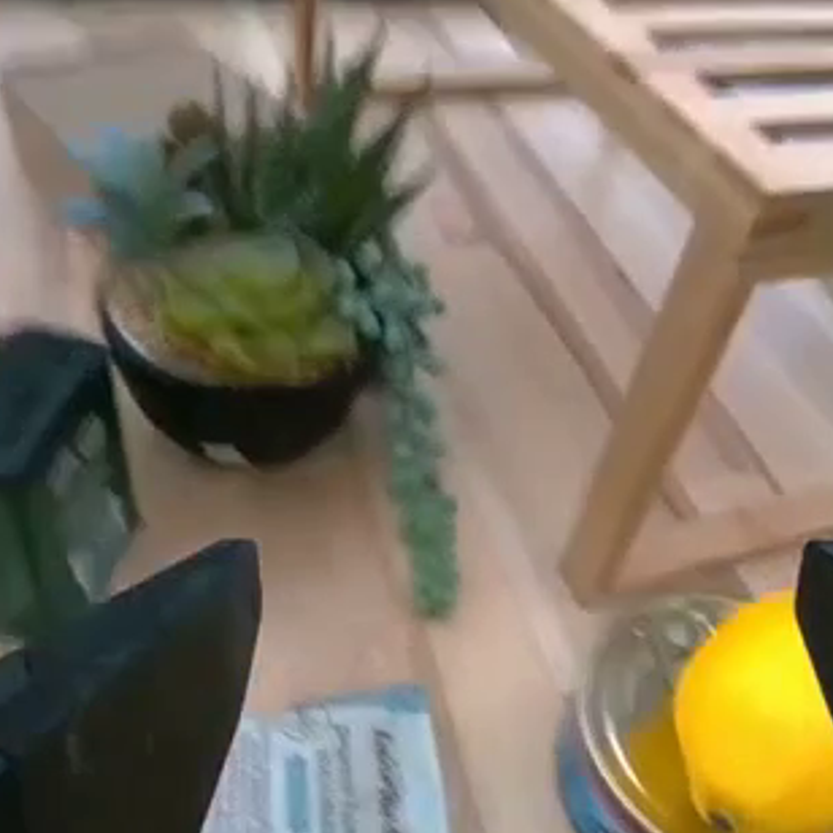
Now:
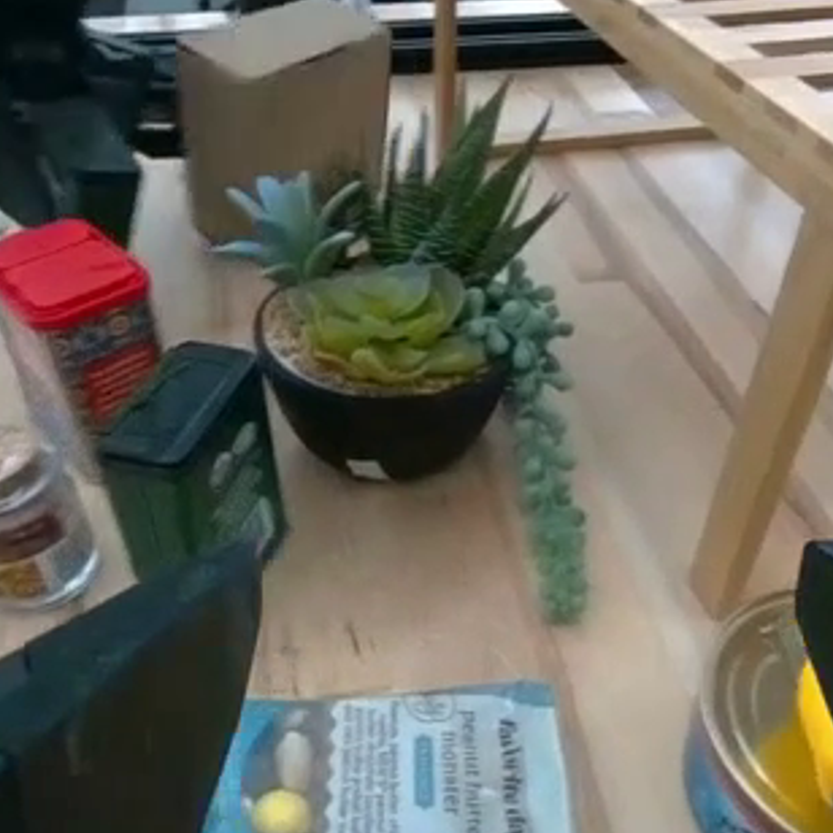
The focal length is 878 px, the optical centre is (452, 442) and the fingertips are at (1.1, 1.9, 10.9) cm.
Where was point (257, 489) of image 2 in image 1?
[106, 488]
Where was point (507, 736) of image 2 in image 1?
[383, 750]
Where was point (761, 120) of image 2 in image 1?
[655, 118]
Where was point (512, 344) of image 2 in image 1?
[384, 325]
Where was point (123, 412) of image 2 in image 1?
out of view
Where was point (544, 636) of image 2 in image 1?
[414, 631]
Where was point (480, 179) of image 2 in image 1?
[350, 145]
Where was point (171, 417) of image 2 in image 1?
[9, 420]
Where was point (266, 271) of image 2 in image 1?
[108, 235]
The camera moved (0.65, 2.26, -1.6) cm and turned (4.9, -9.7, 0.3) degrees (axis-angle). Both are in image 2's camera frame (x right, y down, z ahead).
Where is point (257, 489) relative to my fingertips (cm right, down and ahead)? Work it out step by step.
Match in image 1: (106, 488)
Lens distortion: small
Without the rotation = (106, 488) rotated by (-4.9, 9.7, -0.3) degrees = (267, 561)
Disparity in y = 561 - 489 = 72 px
Pixels from centre = 561 - 442 = 119 px
Depth = (focal length * move down - pixels from centre * move ahead) / disparity = (878 * 2.26 - 119 * (-1.6)) / 72 = (1984.28 - (-190.4)) / 72 = 2174.68 / 72 = 30.2 cm
Right of the camera = (x - centre x) * depth / focal length = (257 - 452) * 30.2 / 878 = -6.7 cm
Down from the camera = (y - centre y) * depth / focal length = (489 - 442) * 30.2 / 878 = 1.6 cm
Offset = (right, down, depth) - fingertips = (-6.7, 1.6, 30.2) - (1.1, 1.9, 10.9) = (-7.8, -0.3, 19.3) cm
Between the fingers? no
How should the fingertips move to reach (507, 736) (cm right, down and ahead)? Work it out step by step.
Match in image 1: (383, 750)
Lens distortion: small
Without the rotation = (383, 750) rotated by (-4.9, 9.7, -0.3) degrees = (534, 838)
Disparity in y = 838 - 736 = 102 px
Pixels from centre = 838 - 442 = 396 px
Depth = (focal length * move down - pixels from centre * move ahead) / disparity = (878 * 2.26 - 396 * (-1.6)) / 102 = (1984.28 - (-633.6)) / 102 = 2617.88 / 102 = 25.7 cm
Right of the camera = (x - centre x) * depth / focal length = (507 - 452) * 25.7 / 878 = 1.6 cm
Down from the camera = (y - centre y) * depth / focal length = (736 - 442) * 25.7 / 878 = 8.6 cm
Offset = (right, down, depth) - fingertips = (1.6, 8.6, 25.7) - (1.1, 1.9, 10.9) = (0.5, 6.7, 14.8) cm
Between the fingers? no
